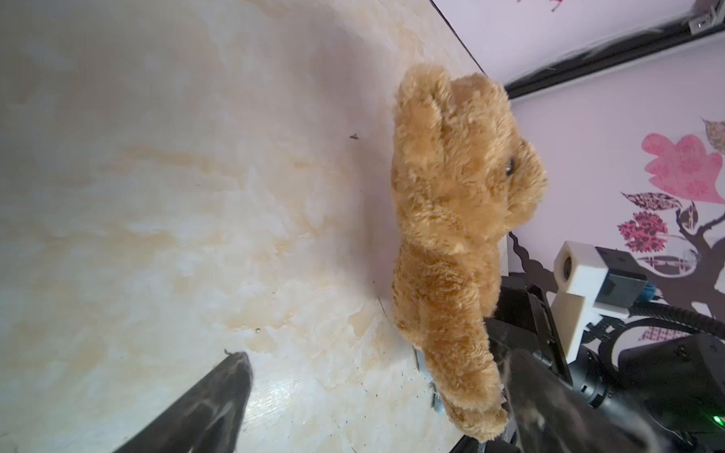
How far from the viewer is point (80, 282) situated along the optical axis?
15.7 centimetres

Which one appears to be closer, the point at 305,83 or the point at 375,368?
the point at 305,83

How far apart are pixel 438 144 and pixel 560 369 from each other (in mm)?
195

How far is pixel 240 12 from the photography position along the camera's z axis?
221 mm

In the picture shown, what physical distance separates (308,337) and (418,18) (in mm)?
472

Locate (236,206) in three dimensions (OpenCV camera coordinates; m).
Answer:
(-0.096, -0.015, 0.215)

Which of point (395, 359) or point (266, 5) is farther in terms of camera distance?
point (395, 359)

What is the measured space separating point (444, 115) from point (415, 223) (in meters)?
0.069

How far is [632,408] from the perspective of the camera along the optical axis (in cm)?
22.1

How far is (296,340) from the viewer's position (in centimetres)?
25.0

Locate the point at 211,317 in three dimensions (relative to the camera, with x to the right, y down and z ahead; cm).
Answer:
(-10.5, 5.9, 20.1)

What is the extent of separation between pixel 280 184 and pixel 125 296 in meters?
0.124

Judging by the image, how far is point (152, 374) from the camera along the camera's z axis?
178 mm

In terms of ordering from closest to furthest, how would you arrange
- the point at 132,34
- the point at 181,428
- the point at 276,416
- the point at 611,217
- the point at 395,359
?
the point at 181,428 → the point at 132,34 → the point at 276,416 → the point at 395,359 → the point at 611,217

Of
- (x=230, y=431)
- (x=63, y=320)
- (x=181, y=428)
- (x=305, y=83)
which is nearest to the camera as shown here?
(x=181, y=428)

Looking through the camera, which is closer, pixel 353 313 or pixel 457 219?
pixel 457 219

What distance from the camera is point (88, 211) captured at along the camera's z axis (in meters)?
0.159

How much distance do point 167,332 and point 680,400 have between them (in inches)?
14.08

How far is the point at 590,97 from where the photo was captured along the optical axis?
2.156 feet

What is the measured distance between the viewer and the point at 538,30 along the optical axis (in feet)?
1.947

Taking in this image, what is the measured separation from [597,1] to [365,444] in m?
0.843

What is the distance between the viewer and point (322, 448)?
0.265 meters

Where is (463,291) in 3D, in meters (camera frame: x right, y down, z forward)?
(0.075, 0.044, 0.199)
